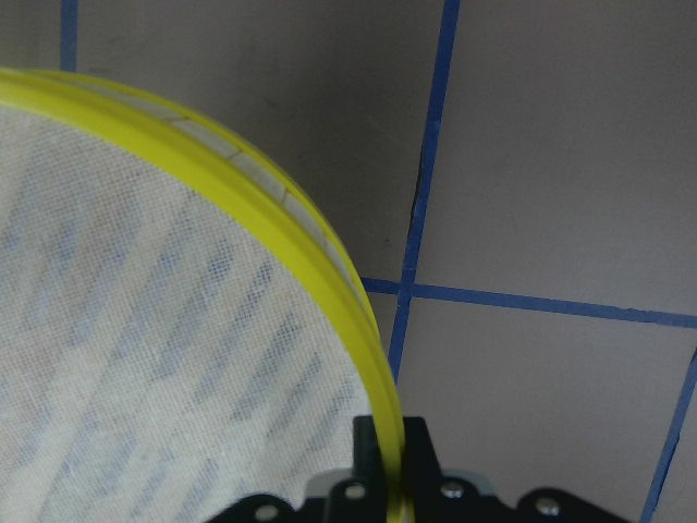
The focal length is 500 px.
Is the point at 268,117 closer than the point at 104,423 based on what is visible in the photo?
No

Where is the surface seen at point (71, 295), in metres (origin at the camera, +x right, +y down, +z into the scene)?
(-0.085, 0.011, 0.150)

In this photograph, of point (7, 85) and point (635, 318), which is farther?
point (635, 318)

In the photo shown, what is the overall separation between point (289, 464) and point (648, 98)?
0.330m

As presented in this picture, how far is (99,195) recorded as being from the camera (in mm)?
139

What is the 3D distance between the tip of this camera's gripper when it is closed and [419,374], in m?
0.225

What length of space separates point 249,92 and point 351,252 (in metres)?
0.125

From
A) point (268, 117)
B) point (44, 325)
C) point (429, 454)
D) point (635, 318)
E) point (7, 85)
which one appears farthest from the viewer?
point (635, 318)

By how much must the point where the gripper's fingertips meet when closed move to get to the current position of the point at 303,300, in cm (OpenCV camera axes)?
(-2.6, -4.7, -0.8)

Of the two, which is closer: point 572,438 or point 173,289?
point 173,289

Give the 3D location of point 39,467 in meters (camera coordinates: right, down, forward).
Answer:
(-0.107, 0.071, 0.170)

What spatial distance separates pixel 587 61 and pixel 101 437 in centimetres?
34.5

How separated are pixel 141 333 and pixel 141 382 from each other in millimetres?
17

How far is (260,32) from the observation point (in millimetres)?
317

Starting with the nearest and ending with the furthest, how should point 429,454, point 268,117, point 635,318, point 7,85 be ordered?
point 7,85, point 429,454, point 268,117, point 635,318

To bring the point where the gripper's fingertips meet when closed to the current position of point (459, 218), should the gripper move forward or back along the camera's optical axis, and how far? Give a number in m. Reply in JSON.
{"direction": "forward", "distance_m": 0.192}

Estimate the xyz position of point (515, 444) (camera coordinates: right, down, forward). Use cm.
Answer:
(12.7, 14.7, 39.8)

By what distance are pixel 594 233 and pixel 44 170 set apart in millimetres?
339

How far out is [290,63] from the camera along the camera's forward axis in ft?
1.058

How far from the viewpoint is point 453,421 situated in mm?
390

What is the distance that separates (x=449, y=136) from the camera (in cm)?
33.8

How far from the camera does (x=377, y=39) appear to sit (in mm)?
322

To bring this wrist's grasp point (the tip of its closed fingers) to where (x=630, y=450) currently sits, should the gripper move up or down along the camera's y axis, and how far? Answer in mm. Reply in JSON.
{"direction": "down", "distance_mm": 95}

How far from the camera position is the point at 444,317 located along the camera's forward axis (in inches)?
14.54

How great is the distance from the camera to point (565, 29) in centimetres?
32.6

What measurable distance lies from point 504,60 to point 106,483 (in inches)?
12.49

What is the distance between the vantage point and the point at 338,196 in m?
0.344
